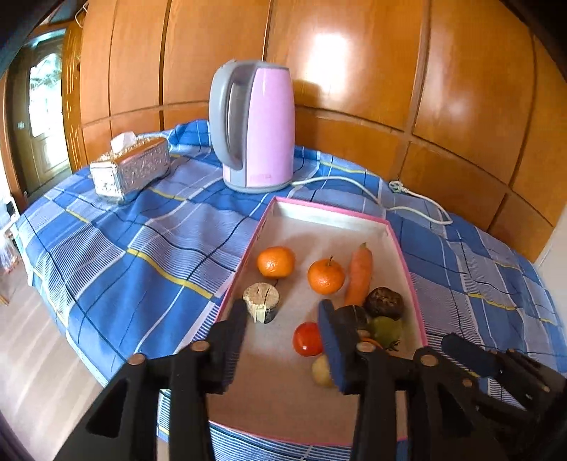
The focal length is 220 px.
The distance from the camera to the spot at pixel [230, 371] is 0.072 meters.
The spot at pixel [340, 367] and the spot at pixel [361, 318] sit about 0.112 meters from each other.
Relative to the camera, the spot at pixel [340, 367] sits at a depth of 0.069 meters.
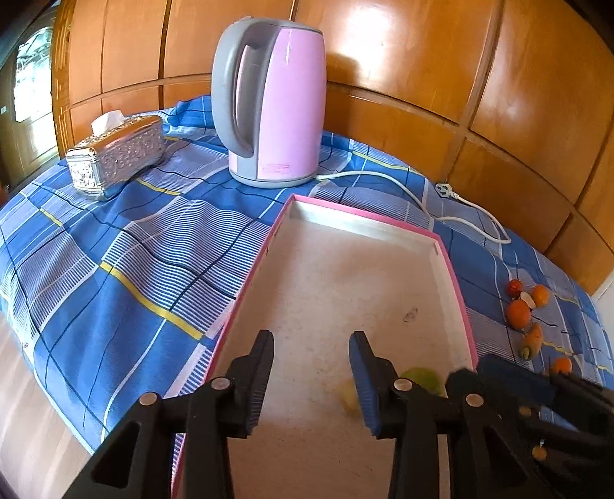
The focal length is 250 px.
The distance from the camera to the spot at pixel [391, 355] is 0.172 meters.
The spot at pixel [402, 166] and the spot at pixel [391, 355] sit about 0.400 meters from each other.
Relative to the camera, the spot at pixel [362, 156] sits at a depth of 0.461 meters.
